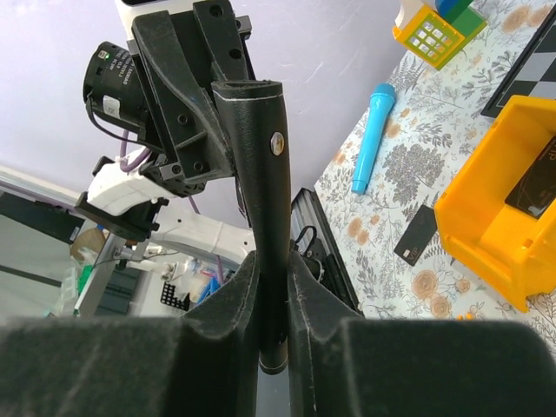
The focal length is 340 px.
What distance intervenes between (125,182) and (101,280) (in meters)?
0.722

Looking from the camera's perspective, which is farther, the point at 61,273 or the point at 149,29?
the point at 61,273

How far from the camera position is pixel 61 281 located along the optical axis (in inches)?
117.26

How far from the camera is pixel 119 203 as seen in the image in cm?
47.5

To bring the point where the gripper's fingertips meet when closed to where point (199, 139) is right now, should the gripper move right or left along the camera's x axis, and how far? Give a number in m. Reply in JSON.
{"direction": "left", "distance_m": 0.046}

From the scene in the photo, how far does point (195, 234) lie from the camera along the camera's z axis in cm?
58.0

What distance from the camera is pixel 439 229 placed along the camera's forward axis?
15.74 inches

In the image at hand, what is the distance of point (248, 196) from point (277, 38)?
2.396ft

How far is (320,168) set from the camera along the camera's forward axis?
91.3cm

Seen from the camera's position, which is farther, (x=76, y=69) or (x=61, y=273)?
(x=61, y=273)

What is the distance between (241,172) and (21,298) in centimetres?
355.6

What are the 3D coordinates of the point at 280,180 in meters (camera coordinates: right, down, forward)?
(0.000, -0.009, 0.100)

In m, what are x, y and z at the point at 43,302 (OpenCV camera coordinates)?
(-2.007, 0.774, 2.870)

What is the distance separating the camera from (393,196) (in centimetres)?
58.8

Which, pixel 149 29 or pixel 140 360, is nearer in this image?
pixel 140 360

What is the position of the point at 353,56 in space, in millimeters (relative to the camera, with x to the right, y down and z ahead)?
(169, -352, 768)

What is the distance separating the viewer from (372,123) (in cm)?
68.7

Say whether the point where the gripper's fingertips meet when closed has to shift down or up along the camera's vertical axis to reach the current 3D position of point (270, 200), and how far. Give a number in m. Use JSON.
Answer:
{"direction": "up", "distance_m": 0.023}

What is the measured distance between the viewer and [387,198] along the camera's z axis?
600 mm

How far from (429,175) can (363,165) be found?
159 millimetres

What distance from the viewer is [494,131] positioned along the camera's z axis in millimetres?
354

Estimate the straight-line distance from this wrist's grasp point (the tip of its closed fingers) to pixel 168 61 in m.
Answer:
0.124

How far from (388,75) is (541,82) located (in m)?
0.442

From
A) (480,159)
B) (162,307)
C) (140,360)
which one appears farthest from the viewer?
(162,307)

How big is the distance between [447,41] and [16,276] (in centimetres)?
352.6

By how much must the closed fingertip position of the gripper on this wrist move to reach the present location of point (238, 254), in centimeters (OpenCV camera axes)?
(-6.8, 5.5, 44.7)

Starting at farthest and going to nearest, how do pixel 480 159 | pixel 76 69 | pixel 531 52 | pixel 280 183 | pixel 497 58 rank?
pixel 76 69 → pixel 497 58 → pixel 531 52 → pixel 480 159 → pixel 280 183
